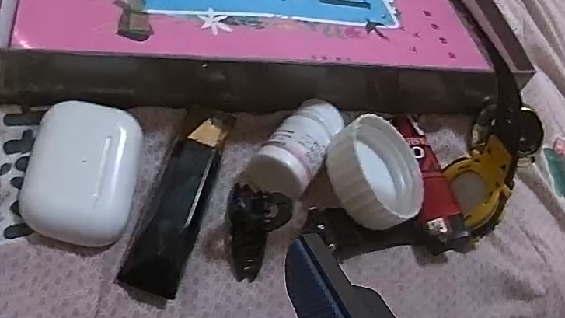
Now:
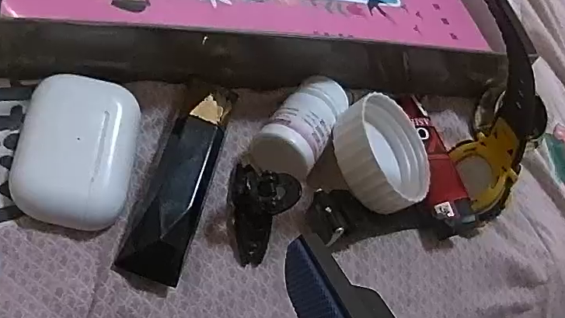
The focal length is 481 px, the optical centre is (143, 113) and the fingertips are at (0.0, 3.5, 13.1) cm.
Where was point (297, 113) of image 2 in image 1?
[292, 136]
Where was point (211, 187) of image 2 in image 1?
[209, 206]
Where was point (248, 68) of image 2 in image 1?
[246, 93]
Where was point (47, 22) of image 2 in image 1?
[54, 52]
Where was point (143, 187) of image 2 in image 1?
[145, 206]
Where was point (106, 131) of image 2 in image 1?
[110, 154]
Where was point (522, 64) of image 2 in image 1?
[512, 83]
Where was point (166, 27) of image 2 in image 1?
[167, 56]
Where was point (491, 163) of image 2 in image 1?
[485, 179]
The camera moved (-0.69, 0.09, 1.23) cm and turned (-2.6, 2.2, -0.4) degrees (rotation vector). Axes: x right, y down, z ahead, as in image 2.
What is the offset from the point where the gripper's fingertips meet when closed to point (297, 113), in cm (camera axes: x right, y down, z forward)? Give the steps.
Match in image 1: (292, 136)
Lens distortion: small
Without the rotation = (292, 136) rotated by (2.6, -2.2, 0.4) degrees = (272, 115)
Disparity in x = 272 - 297 = -25 px
Pixels from centre = 272 - 143 = 129 px
Depth = (focal length * move right - pixels from centre * move ahead) / disparity = (481 * (-0.69) - 129 * 1.23) / (-25) = (-331.89 - 158.67) / (-25) = -490.56 / (-25) = 19.6 cm
Right of the camera: about 6.5 cm
Down from the camera: about 0.0 cm
Offset = (right, down, depth) - fingertips = (6.5, 0.0, 19.6) - (0.0, 3.5, 13.1) = (6.5, -3.5, 6.5) cm
If I closed now, would that point be between the fingertips? no
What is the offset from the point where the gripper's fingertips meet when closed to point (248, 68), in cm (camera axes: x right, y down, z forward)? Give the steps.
Match in image 1: (246, 93)
Lens distortion: small
Without the rotation = (246, 93) rotated by (2.6, -2.2, 0.4) degrees = (227, 72)
Disparity in x = 227 - 248 = -21 px
Pixels from centre = 227 - 143 = 84 px
Depth = (focal length * move right - pixels from centre * move ahead) / disparity = (481 * (-0.69) - 84 * 1.23) / (-21) = (-331.89 - 103.32) / (-21) = -435.21 / (-21) = 20.7 cm
Right of the camera = (x - centre x) * depth / focal length = (248 - 143) * 20.7 / 481 = 4.5 cm
Down from the camera = (y - centre y) * depth / focal length = (68 - 113) * 20.7 / 481 = -1.9 cm
Offset = (right, down, depth) - fingertips = (4.5, -1.9, 20.7) - (0.0, 3.5, 13.1) = (4.5, -5.4, 7.6) cm
If I closed now, would that point be between the fingertips? no
